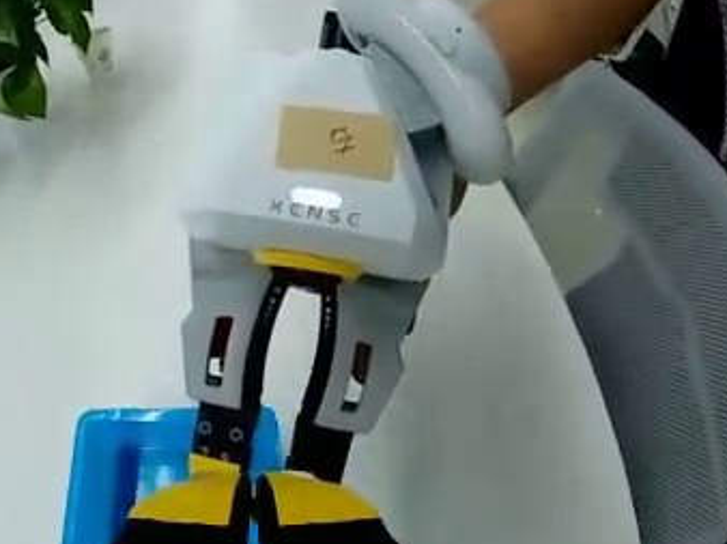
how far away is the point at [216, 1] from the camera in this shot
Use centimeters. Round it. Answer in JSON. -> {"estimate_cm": 88}
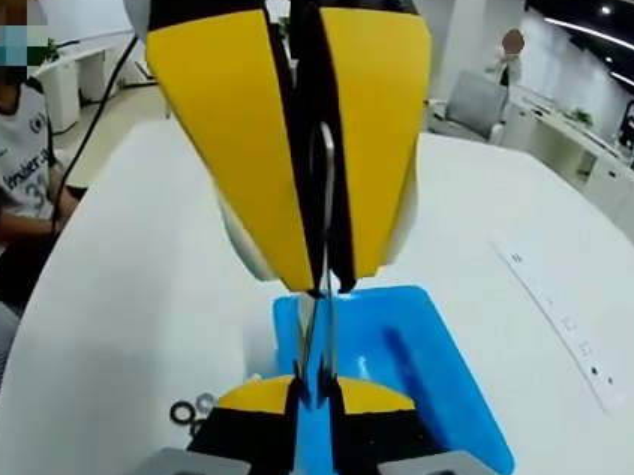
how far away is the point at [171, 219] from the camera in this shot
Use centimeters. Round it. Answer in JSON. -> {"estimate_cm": 35}
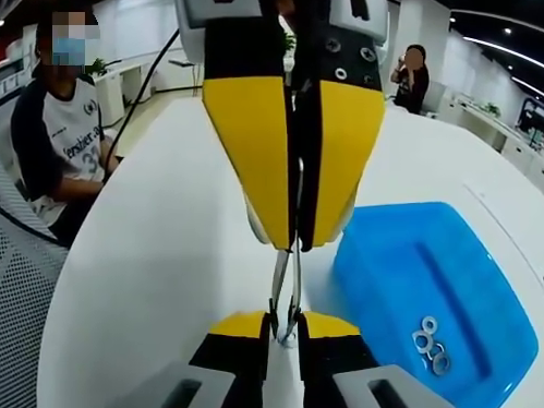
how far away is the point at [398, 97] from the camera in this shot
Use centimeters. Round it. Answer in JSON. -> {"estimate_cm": 195}
